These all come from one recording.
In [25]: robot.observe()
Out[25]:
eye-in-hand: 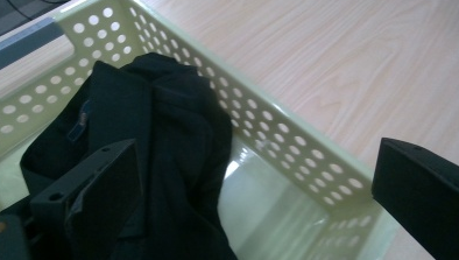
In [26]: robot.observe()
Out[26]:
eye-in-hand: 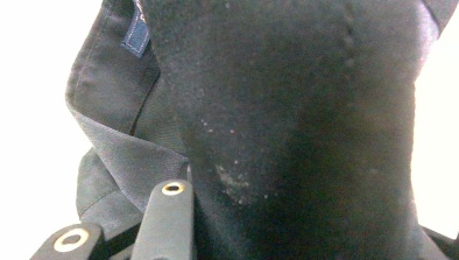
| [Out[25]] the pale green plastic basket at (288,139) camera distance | 188 millimetres |
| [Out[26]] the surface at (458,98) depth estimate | 275 millimetres |
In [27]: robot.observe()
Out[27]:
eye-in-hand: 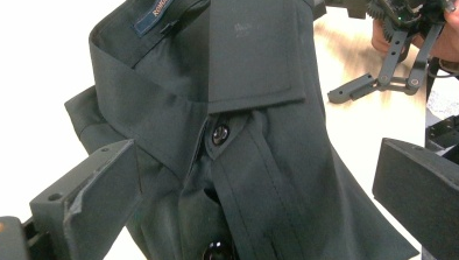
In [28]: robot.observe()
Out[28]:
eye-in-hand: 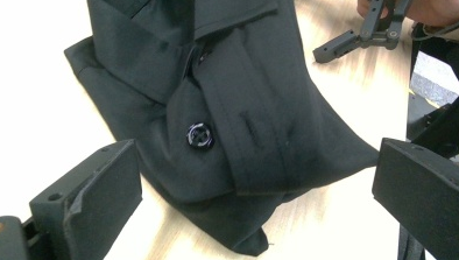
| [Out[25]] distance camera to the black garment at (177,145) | 156 millimetres |
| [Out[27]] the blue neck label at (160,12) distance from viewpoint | 186 millimetres |
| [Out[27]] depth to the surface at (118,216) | 77 millimetres |
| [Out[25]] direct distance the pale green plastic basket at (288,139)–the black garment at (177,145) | 82 millimetres |
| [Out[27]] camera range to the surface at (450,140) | 1279 millimetres |
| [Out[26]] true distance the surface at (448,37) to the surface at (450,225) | 231 millimetres |
